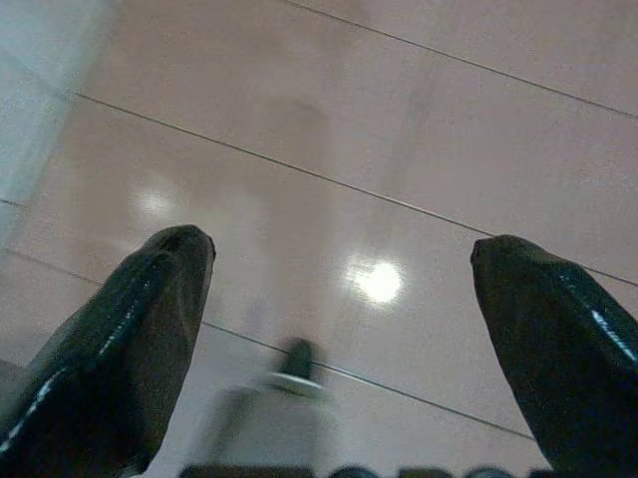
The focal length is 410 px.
Could you estimate how far the surface at 298,308 is from the camera?
=> 25.8 in.
Measure how far the surface at 281,238 and the surface at 422,200 are from each other.
=> 9.7 in.
What's the 3D distance the surface at 298,308 to the surface at 429,79?
=> 18.4 in.
For this image, determine the depth of the surface at 397,337.
=> 25.7 in.
the depth at the surface at 281,238?
=> 26.5 in.
Estimate how far the surface at 71,265 lies from the surface at 368,357 in the physical scene.
=> 19.7 in.
Find the depth of the surface at 71,265.
=> 25.8 in.
